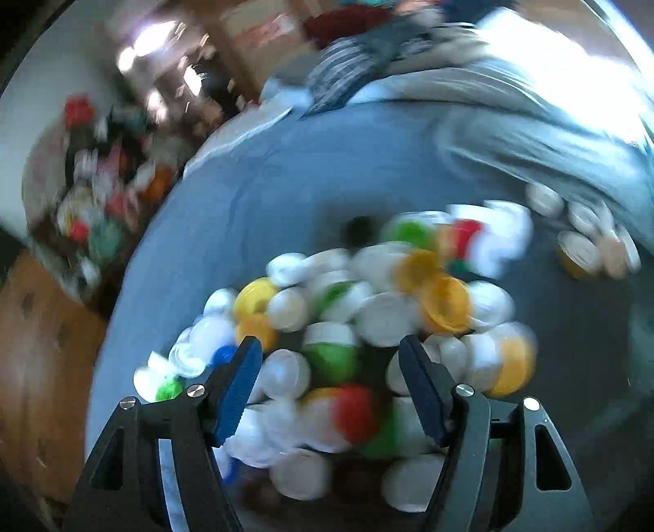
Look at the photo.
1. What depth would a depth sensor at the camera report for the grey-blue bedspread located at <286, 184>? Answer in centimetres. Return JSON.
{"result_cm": 33}
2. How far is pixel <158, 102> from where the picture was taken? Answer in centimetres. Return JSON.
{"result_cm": 143}
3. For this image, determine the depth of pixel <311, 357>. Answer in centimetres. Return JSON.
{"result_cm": 13}
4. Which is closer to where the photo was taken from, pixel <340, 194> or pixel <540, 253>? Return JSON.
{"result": "pixel <540, 253>"}
